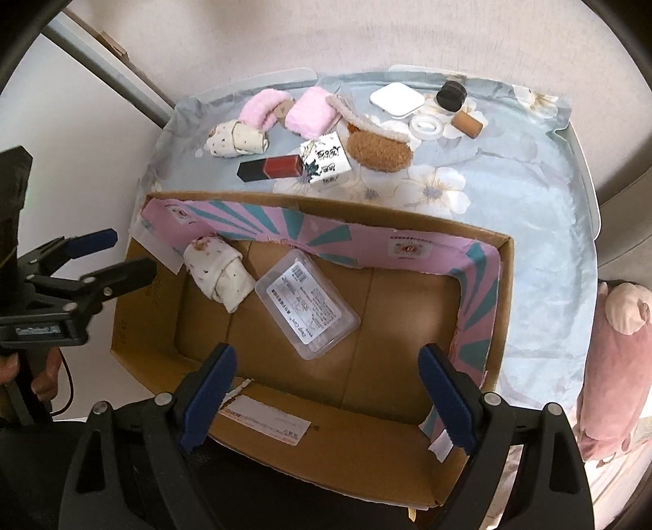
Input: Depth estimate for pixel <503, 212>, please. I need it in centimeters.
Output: 20cm
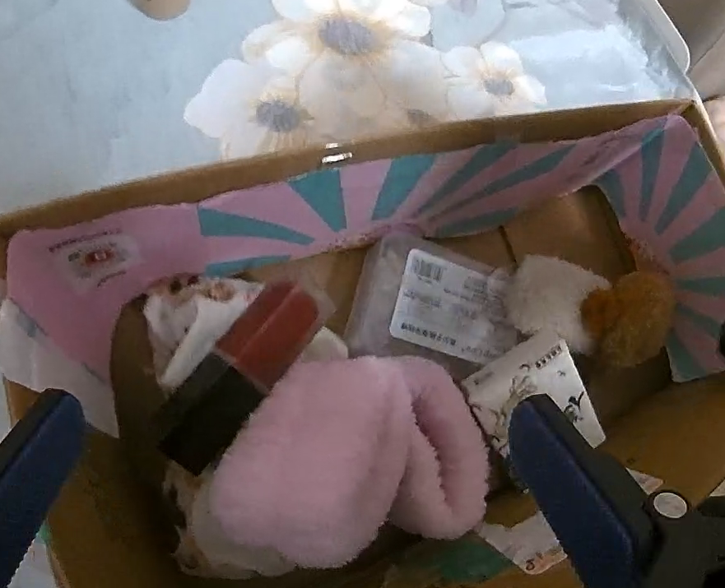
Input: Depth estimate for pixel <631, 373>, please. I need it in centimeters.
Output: 28cm
